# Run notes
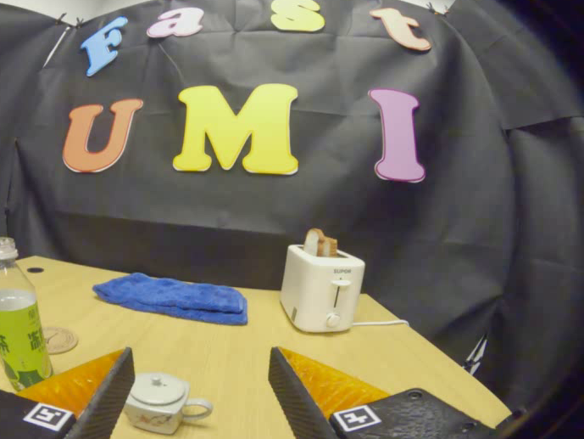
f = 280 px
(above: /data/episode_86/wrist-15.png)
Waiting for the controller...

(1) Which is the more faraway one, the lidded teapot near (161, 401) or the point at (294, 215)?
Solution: The point at (294, 215)
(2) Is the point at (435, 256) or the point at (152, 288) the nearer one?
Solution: The point at (152, 288)
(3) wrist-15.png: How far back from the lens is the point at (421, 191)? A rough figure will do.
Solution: 0.71m
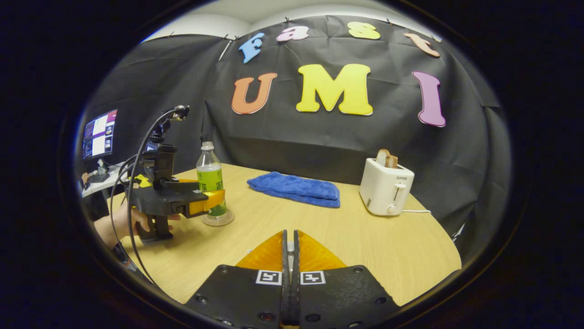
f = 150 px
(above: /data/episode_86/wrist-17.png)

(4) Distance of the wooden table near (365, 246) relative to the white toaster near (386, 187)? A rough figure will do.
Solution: 0.20m
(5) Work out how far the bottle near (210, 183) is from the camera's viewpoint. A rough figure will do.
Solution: 0.29m
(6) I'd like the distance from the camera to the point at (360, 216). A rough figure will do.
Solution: 0.39m
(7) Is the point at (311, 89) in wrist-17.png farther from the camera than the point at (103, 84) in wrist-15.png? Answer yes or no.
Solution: No
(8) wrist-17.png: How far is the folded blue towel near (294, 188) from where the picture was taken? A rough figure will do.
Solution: 0.53m
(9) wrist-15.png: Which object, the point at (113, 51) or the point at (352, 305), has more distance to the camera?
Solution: The point at (113, 51)
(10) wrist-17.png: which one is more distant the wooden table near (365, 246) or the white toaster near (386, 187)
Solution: The white toaster
